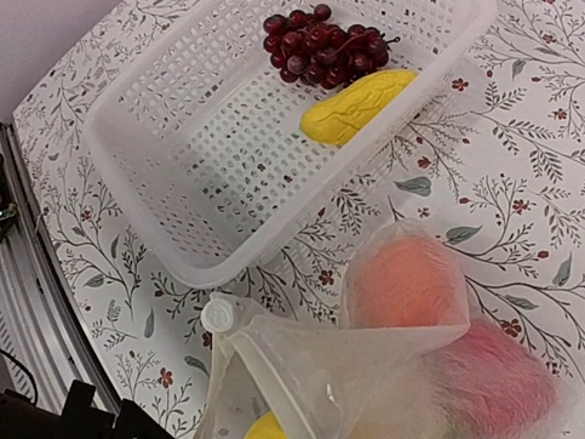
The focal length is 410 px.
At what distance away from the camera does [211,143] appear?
444 millimetres

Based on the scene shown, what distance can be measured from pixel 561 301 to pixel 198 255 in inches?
11.63

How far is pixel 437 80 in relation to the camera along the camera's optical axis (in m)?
0.277

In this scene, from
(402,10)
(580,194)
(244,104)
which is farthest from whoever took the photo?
(244,104)

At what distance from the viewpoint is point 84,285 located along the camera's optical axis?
440mm

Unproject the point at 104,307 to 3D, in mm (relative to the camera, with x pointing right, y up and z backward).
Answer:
(-208, -95, -418)

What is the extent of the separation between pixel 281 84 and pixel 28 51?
0.569m

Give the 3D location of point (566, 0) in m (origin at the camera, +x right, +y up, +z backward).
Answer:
(0.332, 0.273, -0.380)

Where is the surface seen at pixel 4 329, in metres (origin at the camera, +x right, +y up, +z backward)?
(-0.401, -0.147, -0.462)

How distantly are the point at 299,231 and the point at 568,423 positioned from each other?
0.947ft

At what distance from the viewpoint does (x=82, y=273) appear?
446 mm

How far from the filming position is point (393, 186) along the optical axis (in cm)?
36.6

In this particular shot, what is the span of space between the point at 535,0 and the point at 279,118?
0.349 m

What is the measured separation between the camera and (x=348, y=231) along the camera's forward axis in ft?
1.192

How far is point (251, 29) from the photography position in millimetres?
439

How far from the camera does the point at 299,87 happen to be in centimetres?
43.5

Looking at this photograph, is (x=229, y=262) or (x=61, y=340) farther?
(x=61, y=340)

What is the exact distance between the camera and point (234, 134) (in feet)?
1.439

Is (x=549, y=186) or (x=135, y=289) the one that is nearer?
(x=549, y=186)

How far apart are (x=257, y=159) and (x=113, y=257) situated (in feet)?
0.651

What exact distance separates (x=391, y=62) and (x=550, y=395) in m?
0.354

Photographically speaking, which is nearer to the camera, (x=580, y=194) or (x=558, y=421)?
(x=558, y=421)

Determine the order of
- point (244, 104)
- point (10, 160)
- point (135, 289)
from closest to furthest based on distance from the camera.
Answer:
point (135, 289) < point (244, 104) < point (10, 160)
